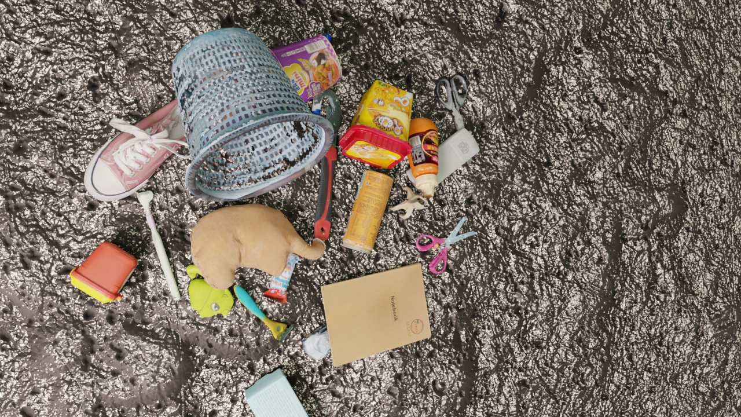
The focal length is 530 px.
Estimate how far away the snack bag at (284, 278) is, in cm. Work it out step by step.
Edge pixels: (293, 253), (274, 300)
True size across the view ≈ 8.8 cm
Apparent size = sqrt((293 - 274)^2 + (300 - 253)^2) = 51 px
Depth = focal length * true size / apparent size = 530 * 8.8 / 51 = 91.5 cm
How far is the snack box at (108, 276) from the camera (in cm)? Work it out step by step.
Edge pixels: (119, 247), (89, 295)
True size across the view ≈ 8.8 cm
Apparent size = sqrt((119 - 89)^2 + (295 - 247)^2) = 57 px
Depth = focal length * true size / apparent size = 530 * 8.8 / 57 = 81.8 cm
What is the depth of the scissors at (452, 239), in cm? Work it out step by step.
Edge pixels: (416, 247), (467, 217)
True size across the view ≈ 11.6 cm
Apparent size = sqrt((467 - 416)^2 + (247 - 217)^2) = 59 px
Depth = focal length * true size / apparent size = 530 * 11.6 / 59 = 104.2 cm
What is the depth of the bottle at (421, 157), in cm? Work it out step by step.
Edge pixels: (424, 117), (424, 196)
True size across the view ≈ 14.6 cm
Apparent size = 196 - 117 = 79 px
Depth = focal length * true size / apparent size = 530 * 14.6 / 79 = 97.9 cm
